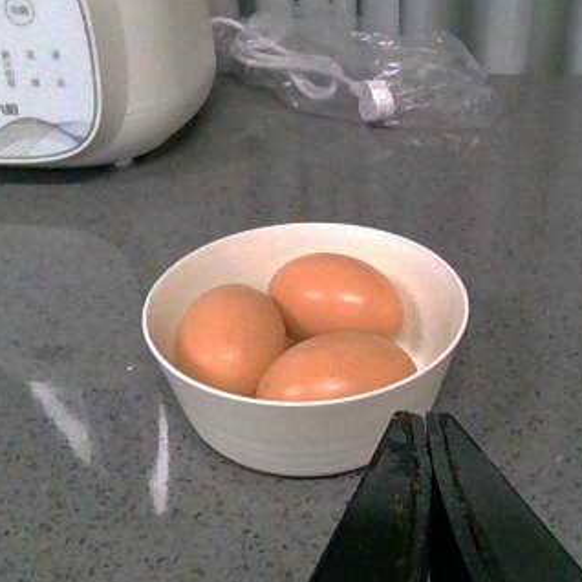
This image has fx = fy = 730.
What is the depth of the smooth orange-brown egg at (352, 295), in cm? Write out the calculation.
Real size ≈ 5.0 cm
Opposite edges: (271, 297), (398, 294)
Apparent size = √((398 − 271)² + (297 − 294)²) = 127 px
Distance = focal length × real size ÷ apparent size = 730 × 5.0 ÷ 127 = 28.7 cm
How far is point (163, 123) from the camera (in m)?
0.479
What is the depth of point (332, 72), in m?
0.584
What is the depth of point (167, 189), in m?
0.460
